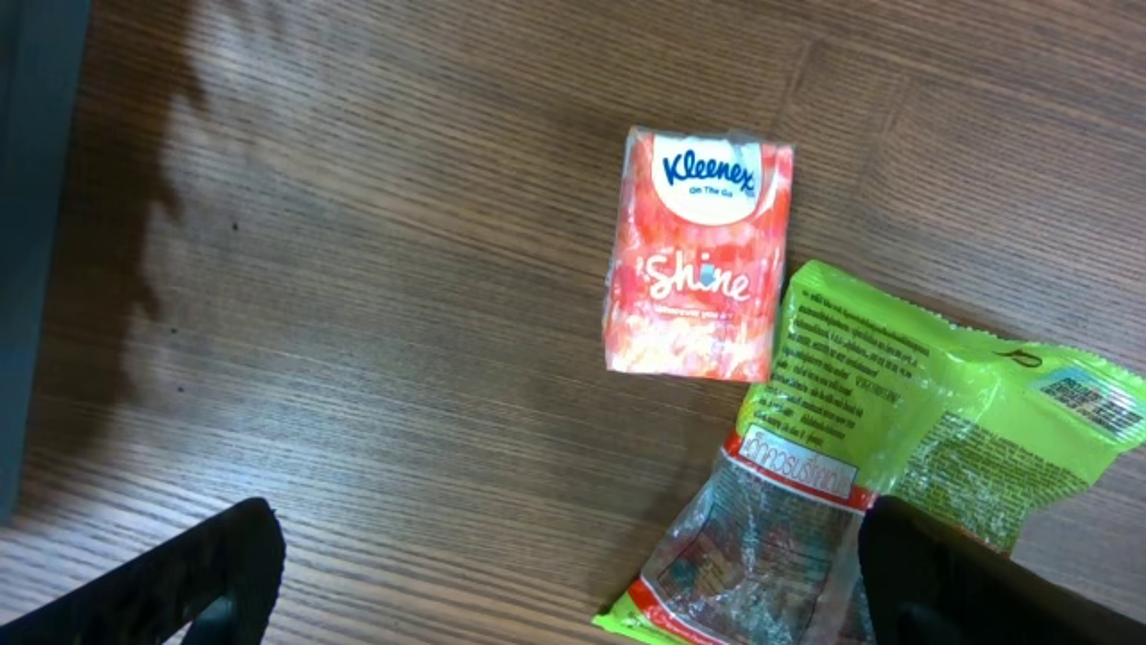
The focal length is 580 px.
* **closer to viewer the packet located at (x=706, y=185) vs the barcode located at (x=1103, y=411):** the packet
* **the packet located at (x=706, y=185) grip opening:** 5.1cm
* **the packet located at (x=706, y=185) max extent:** 7.2cm
